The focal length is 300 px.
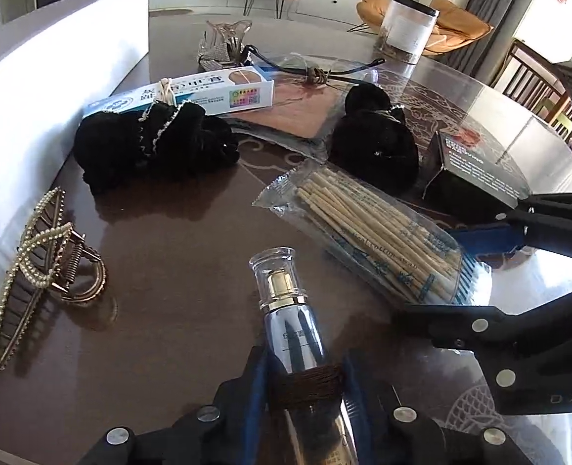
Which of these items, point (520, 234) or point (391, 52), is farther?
point (391, 52)

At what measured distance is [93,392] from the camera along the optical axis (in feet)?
0.33

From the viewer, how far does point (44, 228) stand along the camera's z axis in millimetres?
143

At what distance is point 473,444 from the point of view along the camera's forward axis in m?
0.06

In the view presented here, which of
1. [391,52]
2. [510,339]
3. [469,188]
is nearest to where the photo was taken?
[510,339]

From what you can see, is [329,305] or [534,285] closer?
[329,305]

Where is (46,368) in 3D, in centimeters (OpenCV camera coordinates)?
(-11.6, 5.8, 10.0)

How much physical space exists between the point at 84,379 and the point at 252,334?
83 millimetres

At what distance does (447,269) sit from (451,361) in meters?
0.05

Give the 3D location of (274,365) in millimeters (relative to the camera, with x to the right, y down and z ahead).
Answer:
(-5, 53, 114)

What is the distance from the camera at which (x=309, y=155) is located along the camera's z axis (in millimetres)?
207

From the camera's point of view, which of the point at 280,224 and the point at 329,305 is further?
the point at 280,224

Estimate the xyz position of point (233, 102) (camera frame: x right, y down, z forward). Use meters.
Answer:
(-0.038, -0.095, 0.204)

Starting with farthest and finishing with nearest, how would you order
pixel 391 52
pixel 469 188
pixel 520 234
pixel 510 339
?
1. pixel 391 52
2. pixel 469 188
3. pixel 520 234
4. pixel 510 339

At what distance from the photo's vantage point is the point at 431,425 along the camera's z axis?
0.204ft

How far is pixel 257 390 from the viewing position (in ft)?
0.29

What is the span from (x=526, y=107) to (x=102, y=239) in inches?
110.30

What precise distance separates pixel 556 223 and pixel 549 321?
70mm

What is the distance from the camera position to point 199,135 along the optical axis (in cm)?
15.8

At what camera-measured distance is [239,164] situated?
0.645 ft

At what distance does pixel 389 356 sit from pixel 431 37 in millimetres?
2021

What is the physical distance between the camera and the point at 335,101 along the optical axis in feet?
0.82

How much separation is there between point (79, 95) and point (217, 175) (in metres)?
0.14
